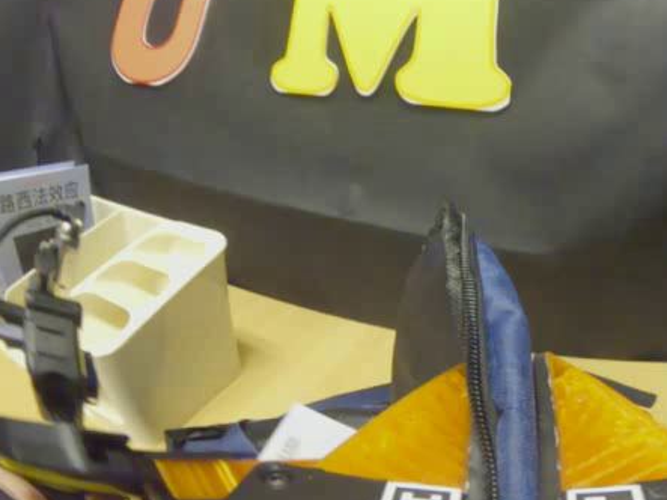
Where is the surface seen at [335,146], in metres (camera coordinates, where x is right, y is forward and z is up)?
(-0.001, 0.652, 0.155)

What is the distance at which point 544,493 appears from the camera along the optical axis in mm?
76

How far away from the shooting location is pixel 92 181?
92.7cm

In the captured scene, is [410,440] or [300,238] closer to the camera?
[410,440]

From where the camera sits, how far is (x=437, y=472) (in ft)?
0.287

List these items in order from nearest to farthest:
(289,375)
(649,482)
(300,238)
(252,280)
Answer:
(649,482)
(289,375)
(300,238)
(252,280)

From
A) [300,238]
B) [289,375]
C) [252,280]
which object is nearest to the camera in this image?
[289,375]

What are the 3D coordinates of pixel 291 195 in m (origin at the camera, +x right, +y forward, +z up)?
(-0.061, 0.704, 0.086)

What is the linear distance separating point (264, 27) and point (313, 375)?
1.820 ft

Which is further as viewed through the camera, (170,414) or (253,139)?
(253,139)

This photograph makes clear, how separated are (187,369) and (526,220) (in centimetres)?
42.3

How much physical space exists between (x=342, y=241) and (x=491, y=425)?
0.580 m

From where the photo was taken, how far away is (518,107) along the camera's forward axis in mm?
507

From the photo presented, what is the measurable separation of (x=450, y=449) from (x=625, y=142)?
48.6 centimetres

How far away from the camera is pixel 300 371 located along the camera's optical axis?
2.027ft

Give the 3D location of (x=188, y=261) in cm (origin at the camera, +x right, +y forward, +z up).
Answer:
(-16.2, 53.3, -1.8)

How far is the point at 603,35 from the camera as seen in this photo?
429mm

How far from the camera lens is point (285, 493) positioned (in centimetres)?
7.8

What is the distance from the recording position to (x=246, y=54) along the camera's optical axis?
2.322ft

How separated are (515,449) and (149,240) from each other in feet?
1.721

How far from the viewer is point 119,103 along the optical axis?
34.52 inches

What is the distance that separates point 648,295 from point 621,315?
0.151ft
